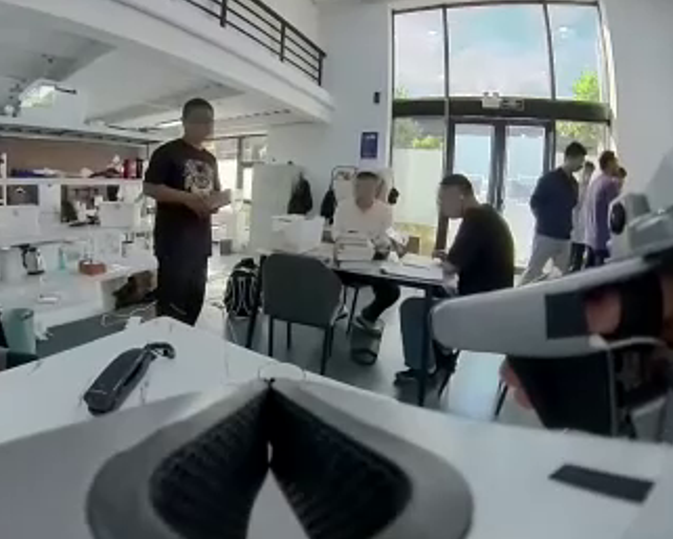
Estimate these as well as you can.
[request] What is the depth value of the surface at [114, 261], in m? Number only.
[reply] 2.512
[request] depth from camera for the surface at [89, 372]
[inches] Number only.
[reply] 21.1
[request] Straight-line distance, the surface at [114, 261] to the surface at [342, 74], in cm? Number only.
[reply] 468.8
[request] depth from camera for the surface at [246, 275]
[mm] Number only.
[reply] 2609
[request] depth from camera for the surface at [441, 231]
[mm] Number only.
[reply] 5133
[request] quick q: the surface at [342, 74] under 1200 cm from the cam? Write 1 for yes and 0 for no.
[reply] 1
